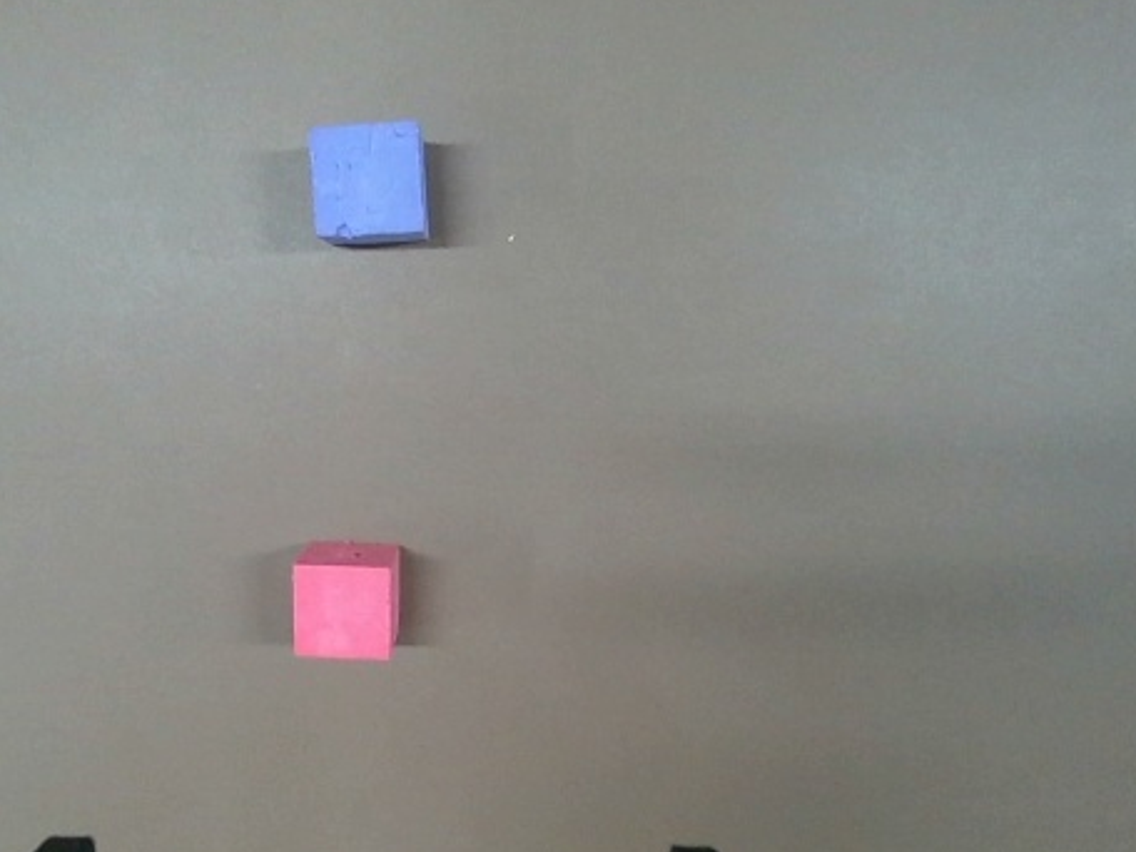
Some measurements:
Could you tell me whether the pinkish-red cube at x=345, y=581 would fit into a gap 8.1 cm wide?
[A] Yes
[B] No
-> [A] Yes
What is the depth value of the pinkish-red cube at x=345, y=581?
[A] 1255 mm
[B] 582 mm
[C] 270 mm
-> [B] 582 mm
